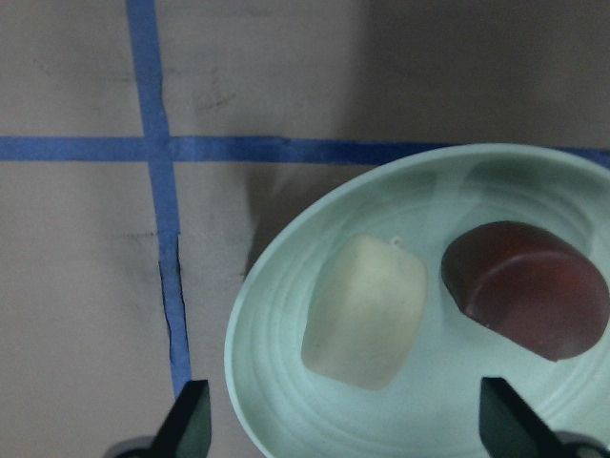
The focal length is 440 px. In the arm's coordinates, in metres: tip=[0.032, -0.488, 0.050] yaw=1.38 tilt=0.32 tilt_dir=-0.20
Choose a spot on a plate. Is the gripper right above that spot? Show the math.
Plate: at (426, 197)
Where the gripper would land: (339, 365)
Gap right in the picture ≈ 0.037 m
Gap up in the picture ≈ 0.056 m
Picture right, in the arm's axes = (cos(yaw), sin(yaw)) = (cos(1.38), sin(1.38)) = (0.190, 0.982)
Picture up, in the arm's axes = (-sin(yaw), cos(yaw)) = (-0.982, 0.190)
Move = gap right * picture right + gap up * picture up = 0.037 * (0.190, 0.982) + 0.056 * (-0.982, 0.190) = (-0.048, 0.047) m
Target = tip + move = (0.032, -0.488) + (-0.048, 0.047) = (-0.016, -0.441) m
Distance to move = sqrt((-0.048)^2 + 0.047^2) = 0.067 m
Lined up (within 0.02 m)? 0.067 >= 0.02, so no
